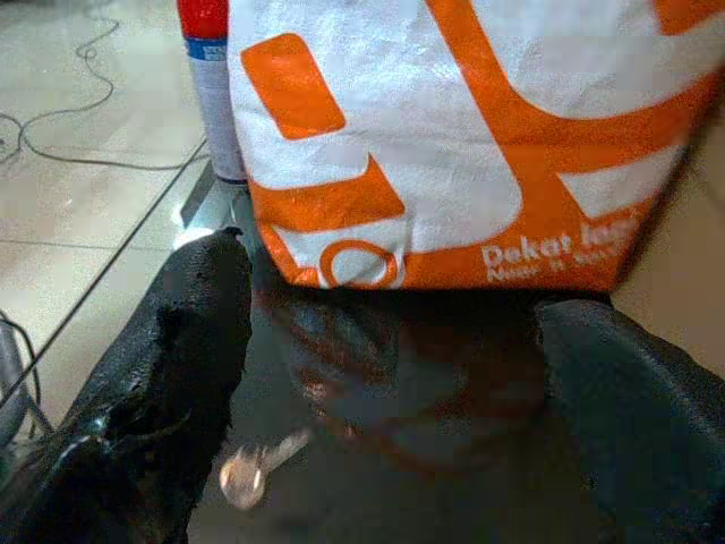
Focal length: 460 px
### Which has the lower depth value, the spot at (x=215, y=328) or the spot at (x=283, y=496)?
spot at (x=215, y=328)

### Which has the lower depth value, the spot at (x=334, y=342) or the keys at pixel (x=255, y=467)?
keys at pixel (x=255, y=467)

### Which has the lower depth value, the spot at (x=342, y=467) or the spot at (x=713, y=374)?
spot at (x=713, y=374)

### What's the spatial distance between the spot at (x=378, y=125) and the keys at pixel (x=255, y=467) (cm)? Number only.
21

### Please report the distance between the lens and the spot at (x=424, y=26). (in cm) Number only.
23

